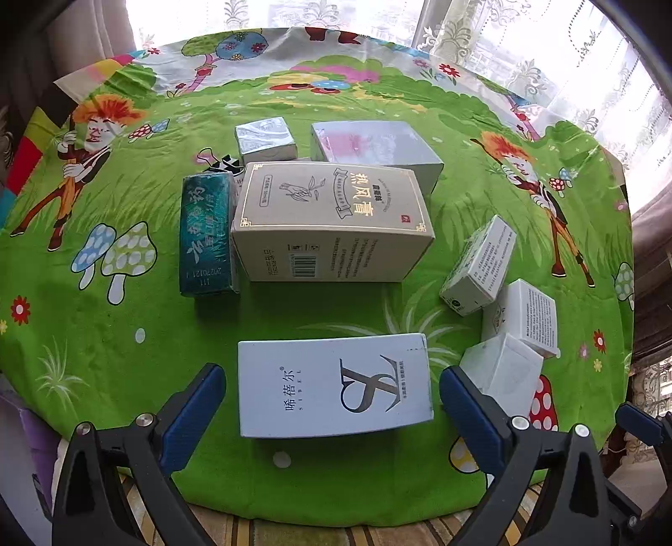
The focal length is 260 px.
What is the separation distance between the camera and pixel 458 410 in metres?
0.088

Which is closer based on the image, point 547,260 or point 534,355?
point 534,355

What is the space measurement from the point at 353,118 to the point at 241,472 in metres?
0.327

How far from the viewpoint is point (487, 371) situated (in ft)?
0.343

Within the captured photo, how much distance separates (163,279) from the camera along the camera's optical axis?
0.145 meters

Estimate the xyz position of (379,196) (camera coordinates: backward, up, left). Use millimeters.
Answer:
(-123, 47, -24)

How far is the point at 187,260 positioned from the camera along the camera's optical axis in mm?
122

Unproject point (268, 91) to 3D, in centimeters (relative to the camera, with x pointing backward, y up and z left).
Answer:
(-26.3, 26.4, 8.4)

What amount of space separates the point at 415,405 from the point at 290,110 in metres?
0.299

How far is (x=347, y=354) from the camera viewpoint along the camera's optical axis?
0.106 m

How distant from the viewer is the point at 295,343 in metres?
0.106

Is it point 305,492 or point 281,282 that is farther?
point 281,282

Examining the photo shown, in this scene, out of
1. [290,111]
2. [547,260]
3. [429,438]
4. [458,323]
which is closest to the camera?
[429,438]

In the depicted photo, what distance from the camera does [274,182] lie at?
120mm

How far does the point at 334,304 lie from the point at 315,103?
0.252m

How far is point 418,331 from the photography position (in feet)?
0.498

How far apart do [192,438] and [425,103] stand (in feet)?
1.450

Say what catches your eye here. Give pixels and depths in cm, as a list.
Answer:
- large pale box (378, 151): 16.4 cm
- small silver box (265, 141): 16.1 cm
- black binder clip (223, 162): 16.8 cm
- beige box (332, 219): 11.5 cm
- teal pack (206, 235): 12.4 cm
- white-blue SIBEL box (336, 387): 10.1 cm
